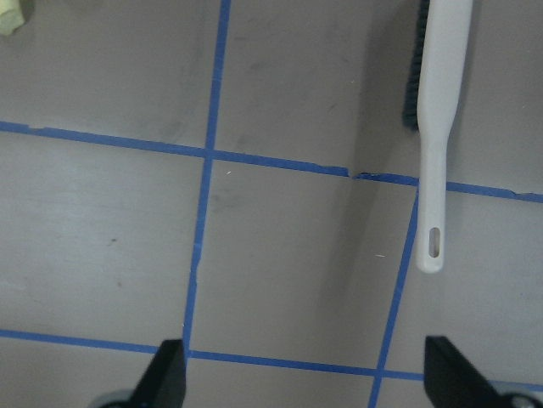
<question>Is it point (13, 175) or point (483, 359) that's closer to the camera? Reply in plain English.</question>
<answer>Out of point (13, 175) and point (483, 359), closest to the camera is point (13, 175).</answer>
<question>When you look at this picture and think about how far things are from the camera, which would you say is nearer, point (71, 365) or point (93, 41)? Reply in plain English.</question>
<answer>In the depth comparison of point (71, 365) and point (93, 41), the closer one is point (93, 41).</answer>
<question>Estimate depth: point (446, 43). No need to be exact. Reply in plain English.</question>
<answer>Point (446, 43) has a depth from the camera of 36cm.</answer>
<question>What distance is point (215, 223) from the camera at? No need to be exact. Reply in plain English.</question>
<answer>Looking through the camera, point (215, 223) is about 44cm away.</answer>
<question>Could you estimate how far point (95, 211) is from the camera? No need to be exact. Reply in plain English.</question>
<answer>The depth of point (95, 211) is 43cm.</answer>
